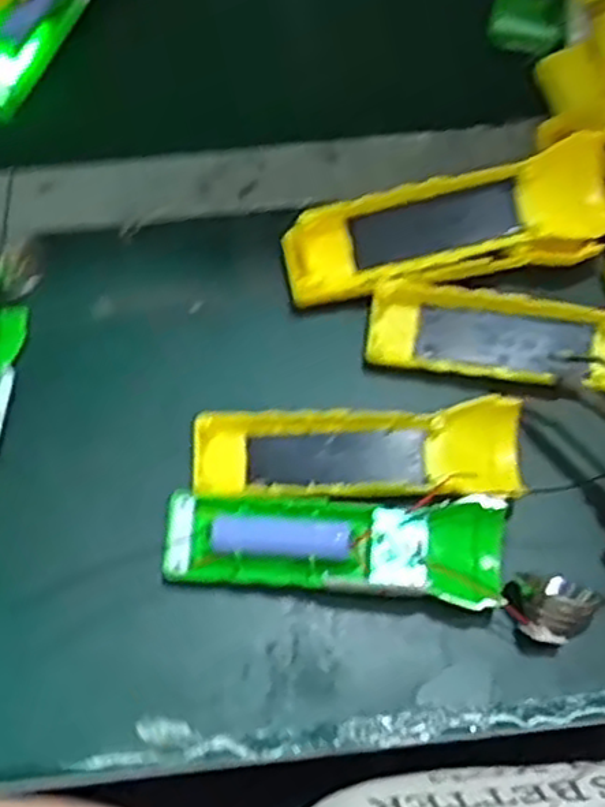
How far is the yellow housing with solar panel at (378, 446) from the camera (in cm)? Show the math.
Endpoints: (192, 446), (519, 446)
Real size ≈ 16.4 cm
Size in the image = 519 - 192 = 327 px
Focal length ≈ 920 px
Distance from the camera = focal length × real size / size in the image = 920 × 16.4 / 327 = 46.1 cm
